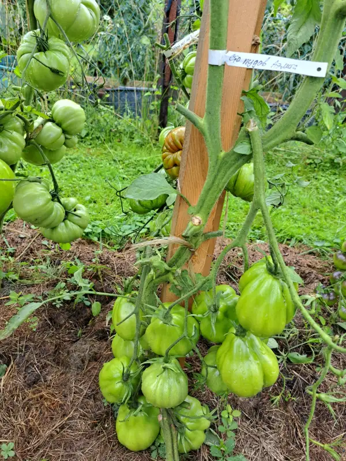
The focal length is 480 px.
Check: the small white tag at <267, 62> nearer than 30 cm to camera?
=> No.
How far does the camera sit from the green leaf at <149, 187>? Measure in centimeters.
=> 67.5 cm.
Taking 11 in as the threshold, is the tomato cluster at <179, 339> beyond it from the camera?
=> Yes.
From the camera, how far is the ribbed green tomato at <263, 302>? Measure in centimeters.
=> 59.5 cm.
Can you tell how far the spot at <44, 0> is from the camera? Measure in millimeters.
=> 624 mm.
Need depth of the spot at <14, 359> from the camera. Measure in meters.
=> 0.995 m.
